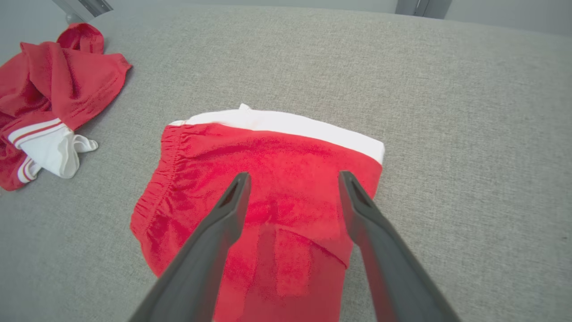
What's the distance between the surface at [218, 124] and the surface at [242, 54]? A rough figure will do. Answer in a sentence. Answer: Measured point to point, the surface at [218, 124] and the surface at [242, 54] are 0.14 metres apart.
What's the depth of the surface at [262, 207] in this frame? A rough figure will do. Answer in a sentence. Answer: From the viewpoint of this photo, the surface at [262, 207] is 0.15 metres away.
What's the range from the camera to the surface at [513, 22]? A rough figure will do. Answer in a sentence. Answer: From the lens, the surface at [513, 22] is about 0.44 metres away.
Could you work out the distance between the surface at [177, 230] and the surface at [156, 173]? A rough figure will do. Answer in a sentence. Answer: The straight-line distance between the surface at [177, 230] and the surface at [156, 173] is 0.05 metres.
From the camera's viewpoint, is the surface at [242, 54] closer in than the surface at [177, 230]? Yes or no? Answer: No
